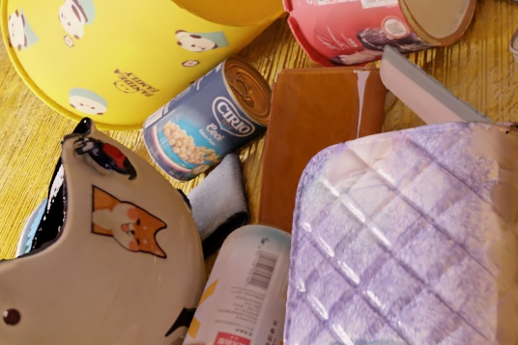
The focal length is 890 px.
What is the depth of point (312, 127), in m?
0.643
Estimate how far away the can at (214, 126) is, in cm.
83.6
